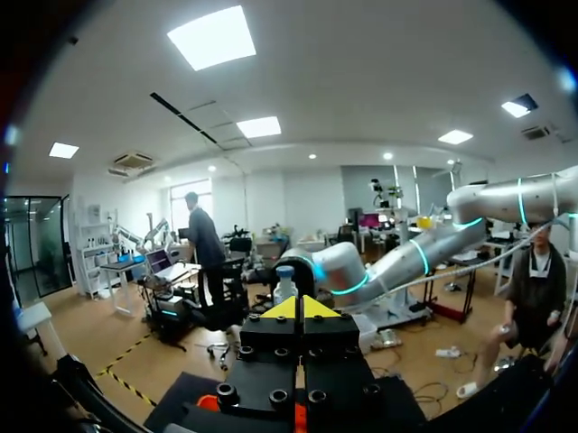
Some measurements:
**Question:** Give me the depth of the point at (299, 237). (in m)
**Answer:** Somewhere near 4.97 m.

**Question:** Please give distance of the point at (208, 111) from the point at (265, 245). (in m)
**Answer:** Around 2.55 m.

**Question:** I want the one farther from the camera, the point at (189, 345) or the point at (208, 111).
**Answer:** Probably the point at (208, 111).

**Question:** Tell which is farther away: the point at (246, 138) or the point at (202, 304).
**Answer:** The point at (246, 138) is deeper.

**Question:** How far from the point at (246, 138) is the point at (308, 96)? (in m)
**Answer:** roughly 1.49 m

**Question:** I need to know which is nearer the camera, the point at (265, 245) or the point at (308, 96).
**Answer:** Looks like the point at (308, 96).

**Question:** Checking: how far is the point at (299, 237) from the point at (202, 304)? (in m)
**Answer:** Around 3.85 m, point to point.

